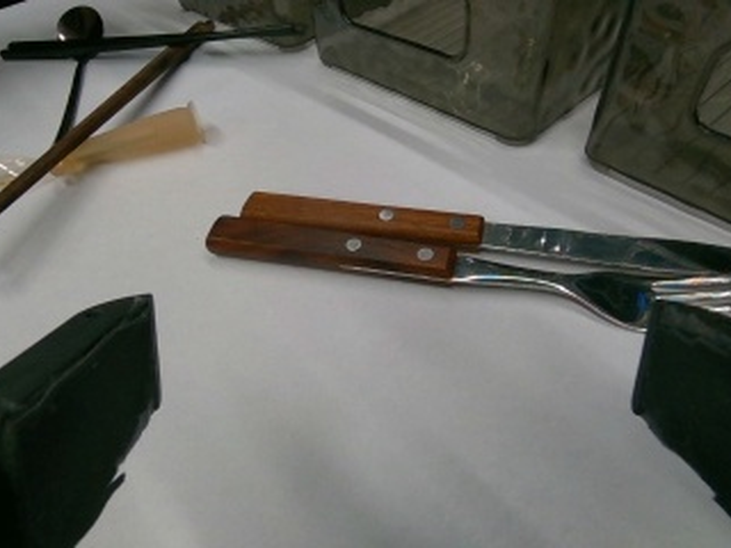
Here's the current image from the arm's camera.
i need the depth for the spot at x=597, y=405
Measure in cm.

14.5 centimetres

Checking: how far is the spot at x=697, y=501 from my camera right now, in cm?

12.6 centimetres

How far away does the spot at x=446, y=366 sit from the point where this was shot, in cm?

15.8 centimetres

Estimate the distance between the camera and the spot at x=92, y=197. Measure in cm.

23.6 centimetres

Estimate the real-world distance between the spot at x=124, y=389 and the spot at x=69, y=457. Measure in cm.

1.4 centimetres

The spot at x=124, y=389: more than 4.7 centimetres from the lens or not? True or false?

True

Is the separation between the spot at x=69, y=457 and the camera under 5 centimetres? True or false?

False

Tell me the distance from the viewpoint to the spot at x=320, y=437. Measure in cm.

14.6 centimetres

